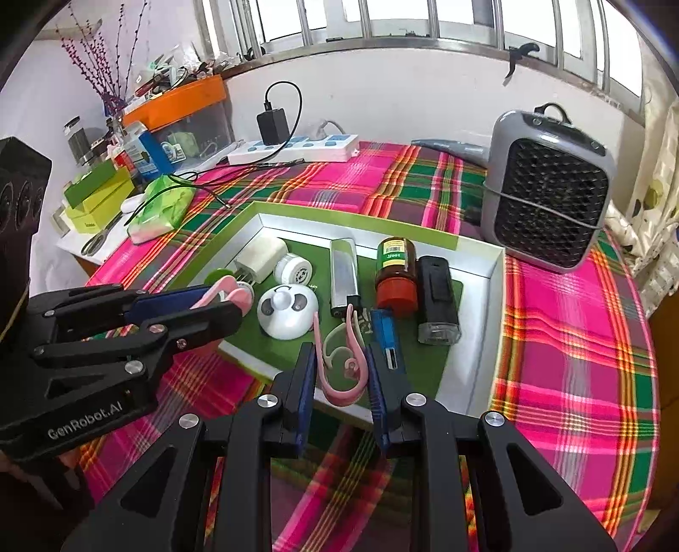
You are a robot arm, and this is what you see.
The range from the camera to the spot at pixel (x=338, y=90) is 46.2 centimetres.
The camera's distance to the spot at pixel (x=275, y=248) comes out to 22.0 centimetres.
The nearer to the camera, of the spot at pixel (x=147, y=370) and the spot at pixel (x=411, y=349), is the spot at pixel (x=147, y=370).
The Euclidean distance from the spot at pixel (x=275, y=248) to the spot at pixel (x=558, y=232) measures 24.5 centimetres.
Along the camera's viewing axis, the spot at pixel (x=309, y=442) is 13.4 centimetres out.
The distance from the camera to the spot at pixel (x=244, y=389) is 16.1 centimetres.
